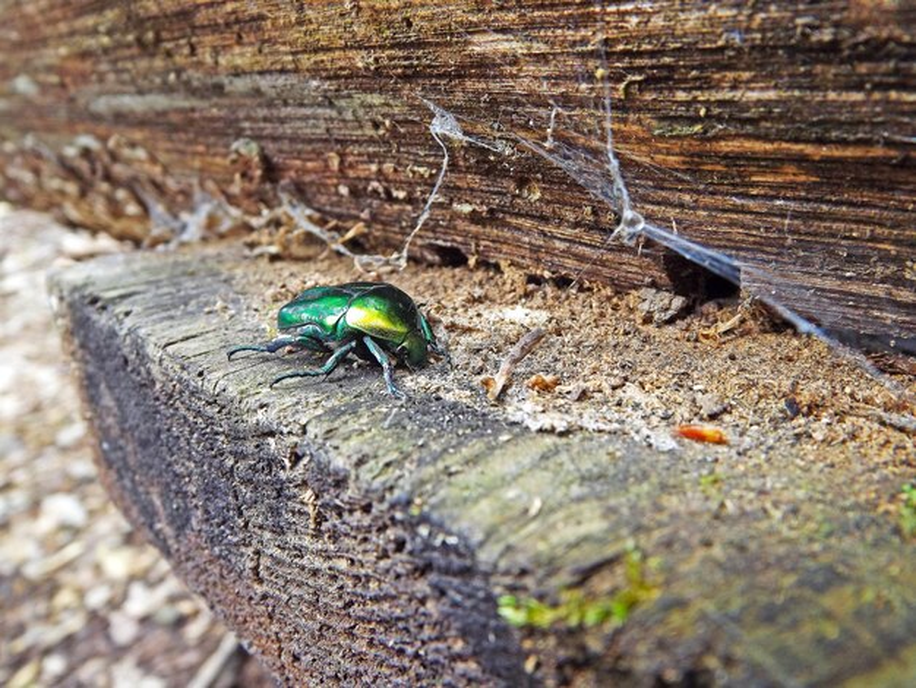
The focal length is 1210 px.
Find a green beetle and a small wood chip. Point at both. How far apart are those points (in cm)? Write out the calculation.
Green beetle: pixel (354, 330), depth ≈ 13.3 cm
Small wood chip: pixel (511, 363), depth ≈ 12.9 cm
Gap across the image ≈ 1.7 cm
Depth gap = 13.3 - 12.9 = 0.4 cm
Straight-line distance = √(gap across the image² + depth gap²) = √(1.7² + 0.4²) = 1.7 cm
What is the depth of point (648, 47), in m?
0.118
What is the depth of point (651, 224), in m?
0.131
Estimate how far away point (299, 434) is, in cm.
12.1
